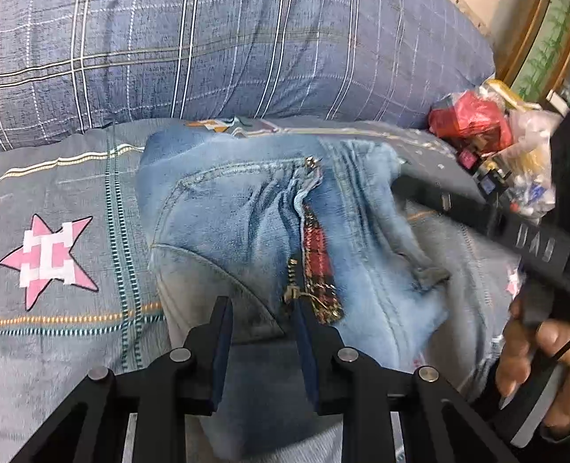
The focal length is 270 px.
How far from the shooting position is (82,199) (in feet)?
0.672

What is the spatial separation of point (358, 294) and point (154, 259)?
12.2cm

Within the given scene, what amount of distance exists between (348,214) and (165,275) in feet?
0.413

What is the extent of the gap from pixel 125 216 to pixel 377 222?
0.206 metres

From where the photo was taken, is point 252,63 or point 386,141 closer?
point 252,63

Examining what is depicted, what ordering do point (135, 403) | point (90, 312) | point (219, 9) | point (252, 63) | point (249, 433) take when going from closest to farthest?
point (135, 403) < point (249, 433) < point (90, 312) < point (219, 9) < point (252, 63)

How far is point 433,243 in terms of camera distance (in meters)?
0.302

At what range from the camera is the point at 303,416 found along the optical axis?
0.354 feet

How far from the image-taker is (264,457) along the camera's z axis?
13.4 cm

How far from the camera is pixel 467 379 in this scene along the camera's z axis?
0.703ft

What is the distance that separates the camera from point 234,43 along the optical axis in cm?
32.6

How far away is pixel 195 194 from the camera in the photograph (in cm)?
16.3

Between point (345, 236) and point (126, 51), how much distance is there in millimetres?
352

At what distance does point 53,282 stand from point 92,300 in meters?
0.041

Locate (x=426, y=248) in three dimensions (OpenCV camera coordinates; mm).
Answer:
(170, 20, 294)

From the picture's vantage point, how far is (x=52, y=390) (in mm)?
104

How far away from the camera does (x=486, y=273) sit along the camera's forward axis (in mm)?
320

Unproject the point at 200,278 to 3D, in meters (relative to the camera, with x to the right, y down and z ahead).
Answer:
(-0.046, 0.026, 0.141)

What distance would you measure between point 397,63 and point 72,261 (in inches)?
26.64

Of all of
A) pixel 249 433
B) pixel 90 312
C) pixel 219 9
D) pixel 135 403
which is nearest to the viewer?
pixel 135 403

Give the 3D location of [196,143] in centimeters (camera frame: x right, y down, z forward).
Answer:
(-6.5, -6.6, 18.7)

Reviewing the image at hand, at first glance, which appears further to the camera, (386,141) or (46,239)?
(386,141)

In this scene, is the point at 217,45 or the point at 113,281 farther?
the point at 217,45
